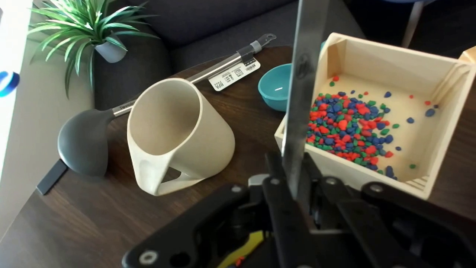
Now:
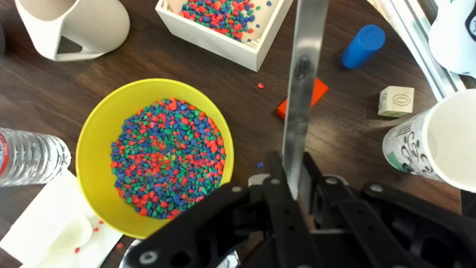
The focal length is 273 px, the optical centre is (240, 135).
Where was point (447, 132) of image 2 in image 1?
out of view
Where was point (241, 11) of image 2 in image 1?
[373, 130]
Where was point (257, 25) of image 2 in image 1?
[397, 147]
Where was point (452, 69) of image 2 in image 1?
out of view
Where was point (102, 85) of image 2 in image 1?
hidden
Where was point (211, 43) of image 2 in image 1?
[343, 174]
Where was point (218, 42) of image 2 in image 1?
[357, 175]
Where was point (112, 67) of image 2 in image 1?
[210, 195]
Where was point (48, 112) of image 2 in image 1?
[133, 246]
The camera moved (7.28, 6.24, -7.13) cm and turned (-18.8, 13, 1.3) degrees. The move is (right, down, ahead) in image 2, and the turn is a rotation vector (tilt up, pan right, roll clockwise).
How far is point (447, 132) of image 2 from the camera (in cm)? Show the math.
Same point in image 1: out of view, so can't triangulate
Depth by eye ≈ 22.6 cm
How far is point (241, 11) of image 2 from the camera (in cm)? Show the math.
Same point in image 1: (373, 130)
Lens distortion: small
Corrected for the turn = (373, 130) rotated by (18.8, -13, -1.3) degrees = (307, 38)
Parallax in x = 307 − 241 = 66 px
Pixels from centre = 307 − 240 = 67 px
Depth = (focal length × move right − pixels from centre × move ahead) / parallax = (273 × 7.28 − 67 × (-7.13)) / 66 = (1987.44 − (-477.71)) / 66 = 2465.15 / 66 = 37.4 cm
